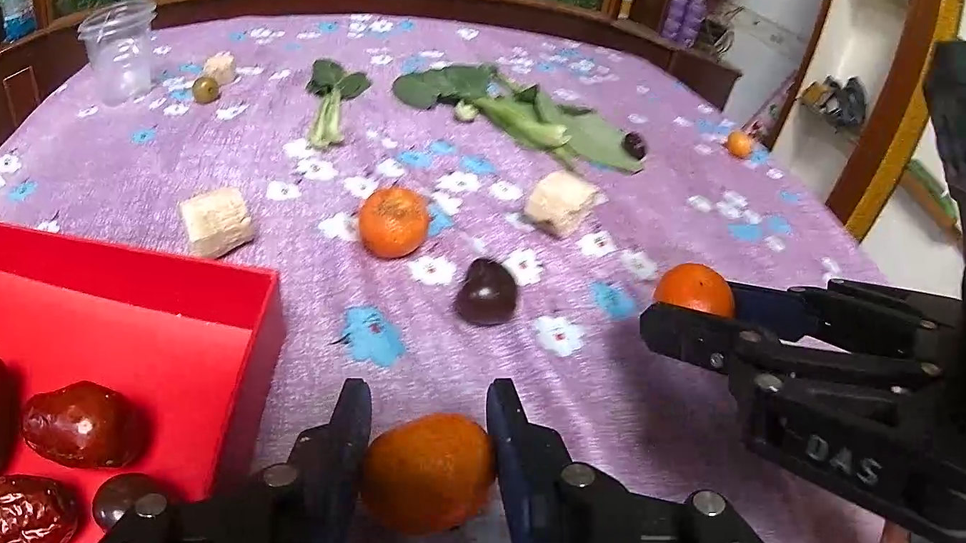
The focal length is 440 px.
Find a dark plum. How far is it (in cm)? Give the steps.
Position in the image: (486, 292)
Opposite edges: (476, 325), (502, 263)
Apparent span = √((502 − 476)² + (325 − 263)²) = 67 px
True span ≈ 2.7 cm
Distance = focal length × true span / apparent span = 440 × 2.7 / 67 = 17.7 cm
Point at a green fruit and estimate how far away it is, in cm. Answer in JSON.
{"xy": [206, 88], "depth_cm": 29.7}
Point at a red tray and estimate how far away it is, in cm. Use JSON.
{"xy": [96, 263], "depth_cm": 13.9}
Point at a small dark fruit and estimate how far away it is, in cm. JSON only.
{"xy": [635, 144], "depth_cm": 32.5}
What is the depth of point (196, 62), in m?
0.378
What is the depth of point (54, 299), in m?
0.144
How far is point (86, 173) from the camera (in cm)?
22.4
